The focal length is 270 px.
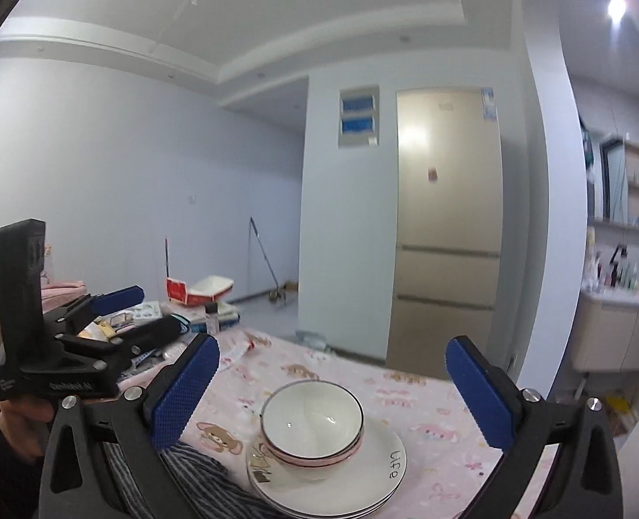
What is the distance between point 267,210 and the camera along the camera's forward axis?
355.4cm

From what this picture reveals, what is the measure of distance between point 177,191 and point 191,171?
271 millimetres

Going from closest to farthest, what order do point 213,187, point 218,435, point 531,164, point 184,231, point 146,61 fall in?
point 218,435
point 531,164
point 146,61
point 184,231
point 213,187

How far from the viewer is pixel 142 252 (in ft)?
7.052

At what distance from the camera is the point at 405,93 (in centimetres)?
114.9

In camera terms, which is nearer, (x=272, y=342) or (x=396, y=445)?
(x=396, y=445)

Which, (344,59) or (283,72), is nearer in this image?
(344,59)

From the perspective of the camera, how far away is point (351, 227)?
6.489 feet

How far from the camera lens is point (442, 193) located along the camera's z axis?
3.745 feet

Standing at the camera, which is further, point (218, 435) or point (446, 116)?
point (446, 116)

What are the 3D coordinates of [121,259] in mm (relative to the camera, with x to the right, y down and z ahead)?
(-1802, -1, 1963)

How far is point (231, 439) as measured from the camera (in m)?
0.339

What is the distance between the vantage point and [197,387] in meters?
0.090

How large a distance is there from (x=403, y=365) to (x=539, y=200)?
118.3 cm

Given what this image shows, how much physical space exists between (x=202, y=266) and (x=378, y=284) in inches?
76.22

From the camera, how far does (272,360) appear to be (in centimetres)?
61.9

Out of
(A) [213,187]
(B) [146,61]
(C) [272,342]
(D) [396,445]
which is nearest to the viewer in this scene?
(D) [396,445]

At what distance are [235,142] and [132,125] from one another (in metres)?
1.337

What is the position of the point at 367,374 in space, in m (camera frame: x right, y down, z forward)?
(0.109, 0.265, 0.572)

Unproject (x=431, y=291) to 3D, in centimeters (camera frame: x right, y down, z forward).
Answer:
(53.5, 15.5, 121.0)

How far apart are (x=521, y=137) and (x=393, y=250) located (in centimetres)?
123.2

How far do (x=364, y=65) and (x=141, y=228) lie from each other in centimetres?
242.3

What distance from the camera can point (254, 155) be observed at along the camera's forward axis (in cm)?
320.3
